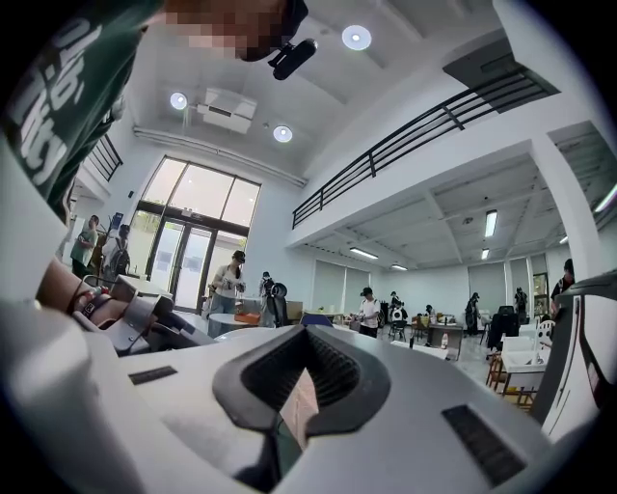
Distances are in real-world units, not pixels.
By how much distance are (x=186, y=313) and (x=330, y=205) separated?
4461mm

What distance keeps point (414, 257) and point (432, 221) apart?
2.870 meters

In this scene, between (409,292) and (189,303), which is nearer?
(189,303)

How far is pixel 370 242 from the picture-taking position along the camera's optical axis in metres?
3.841

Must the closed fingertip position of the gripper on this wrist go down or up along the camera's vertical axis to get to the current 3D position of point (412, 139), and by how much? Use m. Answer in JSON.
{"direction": "up", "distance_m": 1.778}

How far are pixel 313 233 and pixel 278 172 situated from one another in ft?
9.170

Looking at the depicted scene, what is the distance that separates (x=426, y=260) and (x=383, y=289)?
2085 millimetres

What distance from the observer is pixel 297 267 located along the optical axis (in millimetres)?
4703

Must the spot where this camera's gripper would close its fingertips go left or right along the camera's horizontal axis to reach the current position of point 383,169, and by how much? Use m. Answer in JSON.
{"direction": "right", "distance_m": 1.254}

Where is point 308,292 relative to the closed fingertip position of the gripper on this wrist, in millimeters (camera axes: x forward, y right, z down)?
(4658, -5, 1275)

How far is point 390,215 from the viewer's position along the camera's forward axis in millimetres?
2560

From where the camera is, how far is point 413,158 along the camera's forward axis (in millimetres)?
1437

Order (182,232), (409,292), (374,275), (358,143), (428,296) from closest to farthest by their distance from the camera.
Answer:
1. (358,143)
2. (182,232)
3. (428,296)
4. (409,292)
5. (374,275)

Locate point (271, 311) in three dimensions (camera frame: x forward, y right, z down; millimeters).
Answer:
(2939, -788, 1238)

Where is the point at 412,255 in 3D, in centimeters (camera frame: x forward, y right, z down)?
(438.0, 355.2, 7.2)

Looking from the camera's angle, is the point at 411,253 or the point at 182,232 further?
the point at 411,253

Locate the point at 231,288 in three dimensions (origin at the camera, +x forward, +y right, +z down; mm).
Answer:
(1789, -1020, 466)

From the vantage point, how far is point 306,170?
14.559ft

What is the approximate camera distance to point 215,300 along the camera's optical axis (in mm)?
1695

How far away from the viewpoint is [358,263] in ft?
20.176

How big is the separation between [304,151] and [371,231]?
3.451m

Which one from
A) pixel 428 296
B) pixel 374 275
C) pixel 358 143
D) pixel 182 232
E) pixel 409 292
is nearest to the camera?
pixel 358 143

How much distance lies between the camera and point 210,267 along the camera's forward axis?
142.67 inches

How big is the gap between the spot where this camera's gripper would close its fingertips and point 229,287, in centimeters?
200.0

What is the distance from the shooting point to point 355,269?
601.7 centimetres

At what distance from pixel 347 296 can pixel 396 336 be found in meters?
2.349
